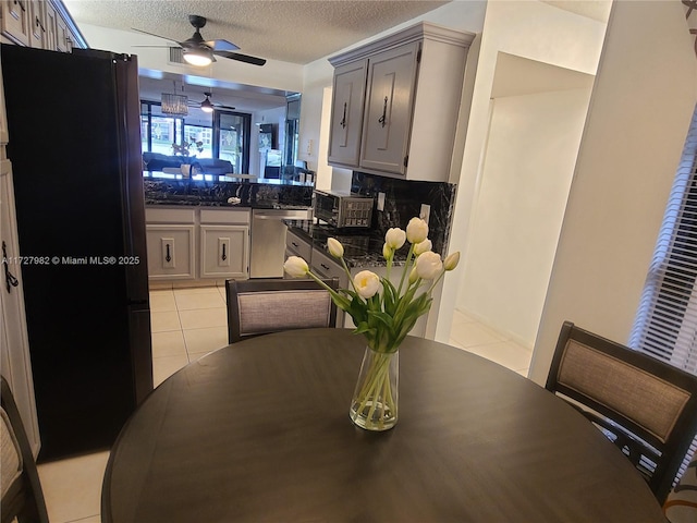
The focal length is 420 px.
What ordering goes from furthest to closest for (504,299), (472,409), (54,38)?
1. (504,299)
2. (54,38)
3. (472,409)

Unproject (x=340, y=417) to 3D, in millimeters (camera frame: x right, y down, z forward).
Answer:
(-21, 409, 1095)

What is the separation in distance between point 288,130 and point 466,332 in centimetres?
418

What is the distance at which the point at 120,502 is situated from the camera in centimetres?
79

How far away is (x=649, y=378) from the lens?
127cm

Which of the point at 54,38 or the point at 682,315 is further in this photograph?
the point at 54,38

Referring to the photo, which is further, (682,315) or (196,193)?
(196,193)

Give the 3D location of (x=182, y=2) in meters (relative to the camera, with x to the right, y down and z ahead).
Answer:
(-1.30, -2.03, 3.27)

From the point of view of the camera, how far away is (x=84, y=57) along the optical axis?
1.65 metres

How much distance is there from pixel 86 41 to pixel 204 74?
1156 millimetres

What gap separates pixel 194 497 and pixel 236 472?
0.32ft

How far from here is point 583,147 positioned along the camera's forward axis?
189 cm

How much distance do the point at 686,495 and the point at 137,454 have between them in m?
1.63

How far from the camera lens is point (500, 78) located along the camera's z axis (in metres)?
3.09

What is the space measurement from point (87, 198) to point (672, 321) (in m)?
2.41

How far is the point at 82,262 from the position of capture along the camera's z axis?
5.94 ft

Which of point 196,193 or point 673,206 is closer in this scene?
point 673,206

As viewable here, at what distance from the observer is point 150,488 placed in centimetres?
83

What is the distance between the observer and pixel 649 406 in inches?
49.5

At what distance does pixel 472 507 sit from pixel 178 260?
3922mm

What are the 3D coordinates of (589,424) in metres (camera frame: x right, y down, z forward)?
(0.68, 0.46, 1.18)

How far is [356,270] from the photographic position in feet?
8.55

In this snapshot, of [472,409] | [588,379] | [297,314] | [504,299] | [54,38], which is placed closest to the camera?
[472,409]
